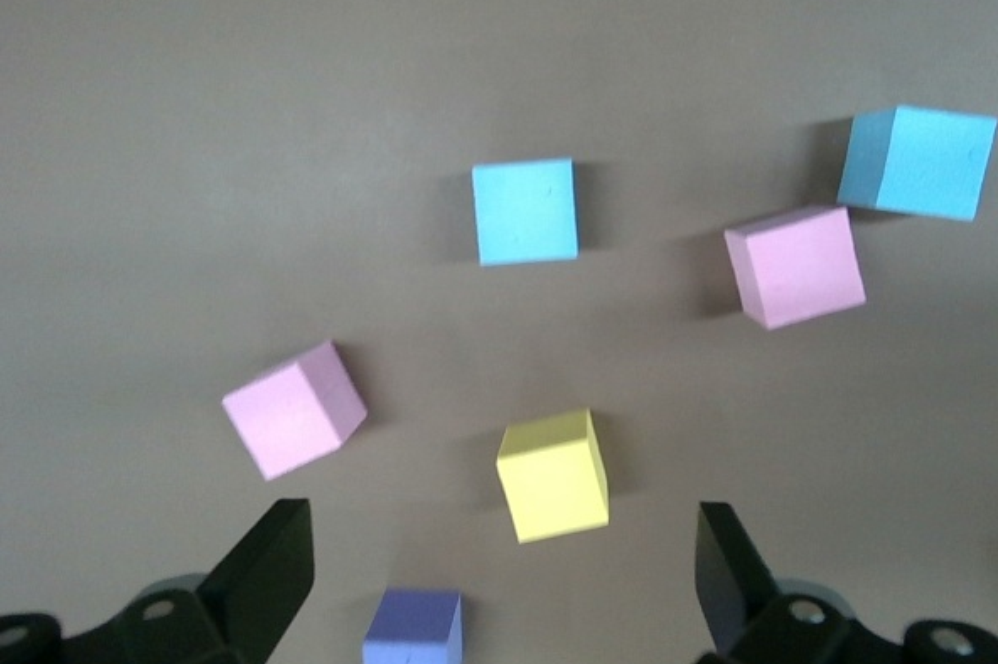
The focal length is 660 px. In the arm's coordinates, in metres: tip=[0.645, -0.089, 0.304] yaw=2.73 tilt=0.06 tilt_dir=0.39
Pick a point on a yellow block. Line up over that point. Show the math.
Yellow block: pixel (552, 474)
Going straight down, the gripper lands at: (549, 321)
Error right in the picture ~ 0.002 m
Error up in the picture ~ -0.091 m
Picture right, in the arm's axes = (cos(yaw), sin(yaw)) = (cos(2.73), sin(2.73)) = (-0.916, 0.400)
Picture up, in the arm's axes = (-sin(yaw), cos(yaw)) = (-0.400, -0.916)
Move = error right * picture right + error up * picture up = 0.002 * (-0.916, 0.400) + (-0.091) * (-0.400, -0.916) = (0.035, 0.084) m
New position = tip + move = (0.645, -0.089) + (0.035, 0.084) = (0.680, -0.005) m
Distance to move = sqrt(0.035**2 + 0.084**2) = 0.091 m
Lined up to begin with (within 0.02 m)? 0.091 >= 0.02, so no
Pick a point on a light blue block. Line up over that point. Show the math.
Light blue block: pixel (526, 213)
Going straight down, the gripper lands at: (549, 321)
Error right in the picture ~ -0.010 m
Error up in the picture ~ 0.078 m
Picture right, in the arm's axes = (cos(yaw), sin(yaw)) = (cos(2.73), sin(2.73)) = (-0.916, 0.400)
Picture up, in the arm's axes = (-sin(yaw), cos(yaw)) = (-0.400, -0.916)
Move = error right * picture right + error up * picture up = -0.010 * (-0.916, 0.400) + 0.078 * (-0.400, -0.916) = (-0.022, -0.075) m
New position = tip + move = (0.645, -0.089) + (-0.022, -0.075) = (0.623, -0.164) m
Distance to move = sqrt((-0.022)**2 + (-0.075)**2) = 0.078 m
Lined up to begin with (within 0.02 m)? 0.078 >= 0.02, so no
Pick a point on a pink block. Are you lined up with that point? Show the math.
Pink block: pixel (297, 412)
Going straight down, the gripper lands at: (549, 321)
Error right in the picture ~ -0.165 m
Error up in the picture ~ -0.049 m
Picture right, in the arm's axes = (cos(yaw), sin(yaw)) = (cos(2.73), sin(2.73)) = (-0.916, 0.400)
Picture up, in the arm's axes = (-sin(yaw), cos(yaw)) = (-0.400, -0.916)
Move = error right * picture right + error up * picture up = -0.165 * (-0.916, 0.400) + (-0.049) * (-0.400, -0.916) = (0.171, -0.021) m
New position = tip + move = (0.645, -0.089) + (0.171, -0.021) = (0.816, -0.110) m
Distance to move = sqrt(0.171**2 + (-0.021)**2) = 0.172 m
Lined up (within 0.02 m)? 0.172 >= 0.02, so no
